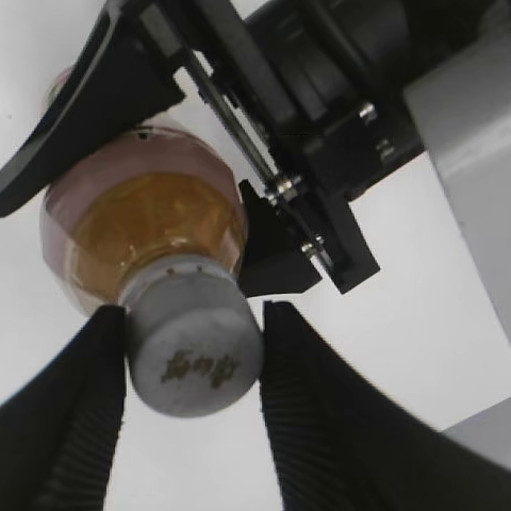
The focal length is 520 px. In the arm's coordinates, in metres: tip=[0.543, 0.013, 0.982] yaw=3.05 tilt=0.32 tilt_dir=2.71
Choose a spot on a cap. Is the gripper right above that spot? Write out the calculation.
Cap: at (198, 358)
Going straight down, the gripper lands at: (196, 345)
Gap right in the image: about -0.004 m
Gap up in the image: about 0.008 m, ignoring height (the point only appears below the landing spot because of the viewpoint)
Image right, in the arm's axes = (cos(yaw), sin(yaw)) = (cos(3.05), sin(3.05)) = (-0.996, 0.091)
Image up, in the arm's axes = (-sin(yaw), cos(yaw)) = (-0.091, -0.996)
Move = gap right * image right + gap up * image up = -0.004 * (-0.996, 0.091) + 0.008 * (-0.091, -0.996) = (0.003, -0.008) m
New position = tip + move = (0.543, 0.013) + (0.003, -0.008) = (0.546, 0.005) m
Length of the move = sqrt(0.003^2 + (-0.008)^2) = 0.009 m
Lined up (within 0.02 m)? 0.009 < 0.02, so yes
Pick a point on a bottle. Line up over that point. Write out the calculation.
Bottle: at (147, 229)
Going straight down, the gripper lands at: (196, 345)
Gap right in the image: about -0.005 m
Gap up in the image: about 0.018 m
Image right, in the arm's axes = (cos(yaw), sin(yaw)) = (cos(3.05), sin(3.05)) = (-0.996, 0.091)
Image up, in the arm's axes = (-sin(yaw), cos(yaw)) = (-0.091, -0.996)
Move = gap right * image right + gap up * image up = -0.005 * (-0.996, 0.091) + 0.018 * (-0.091, -0.996) = (0.003, -0.018) m
New position = tip + move = (0.543, 0.013) + (0.003, -0.018) = (0.546, -0.005) m
Length of the move = sqrt(0.003^2 + (-0.018)^2) = 0.018 m
Lined up to begin with (within 0.02 m)? 0.018 < 0.02, so yes
